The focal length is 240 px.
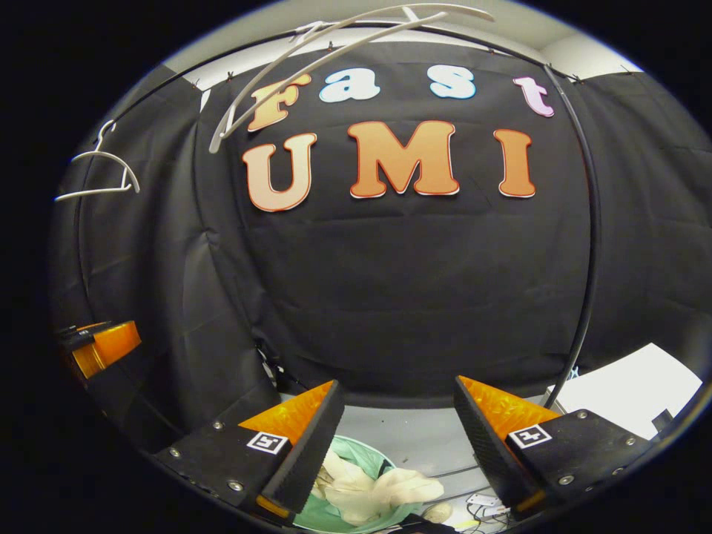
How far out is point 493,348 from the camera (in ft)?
2.681

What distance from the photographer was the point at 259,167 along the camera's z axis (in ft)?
2.767

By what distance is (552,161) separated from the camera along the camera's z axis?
0.582 metres

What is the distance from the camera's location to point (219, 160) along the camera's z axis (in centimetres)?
85.3

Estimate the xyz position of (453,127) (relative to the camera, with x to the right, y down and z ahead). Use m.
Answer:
(0.318, -0.565, 0.646)

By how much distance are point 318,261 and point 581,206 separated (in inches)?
43.41

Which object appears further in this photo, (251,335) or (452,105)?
(251,335)

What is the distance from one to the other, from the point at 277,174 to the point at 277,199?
113 mm

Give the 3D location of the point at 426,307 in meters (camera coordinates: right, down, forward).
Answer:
(0.260, 0.171, 0.837)

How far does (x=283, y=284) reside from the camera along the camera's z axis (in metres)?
0.968

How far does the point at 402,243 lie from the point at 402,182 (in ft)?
0.792

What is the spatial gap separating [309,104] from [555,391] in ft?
4.051

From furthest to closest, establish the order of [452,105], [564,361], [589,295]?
1. [564,361]
2. [452,105]
3. [589,295]

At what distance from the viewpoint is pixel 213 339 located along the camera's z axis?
84.0cm

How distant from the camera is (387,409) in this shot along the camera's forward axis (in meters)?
1.020

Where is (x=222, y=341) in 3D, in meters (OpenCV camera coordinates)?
(-0.603, 0.357, 0.872)

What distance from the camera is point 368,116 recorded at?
70.5cm

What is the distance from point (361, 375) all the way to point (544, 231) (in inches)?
41.90

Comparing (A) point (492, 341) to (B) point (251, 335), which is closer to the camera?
(A) point (492, 341)

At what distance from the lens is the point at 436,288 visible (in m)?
0.809

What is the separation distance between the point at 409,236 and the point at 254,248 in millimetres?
654

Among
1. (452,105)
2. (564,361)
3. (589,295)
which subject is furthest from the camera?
(564,361)

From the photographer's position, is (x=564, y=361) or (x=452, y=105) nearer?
(x=452, y=105)
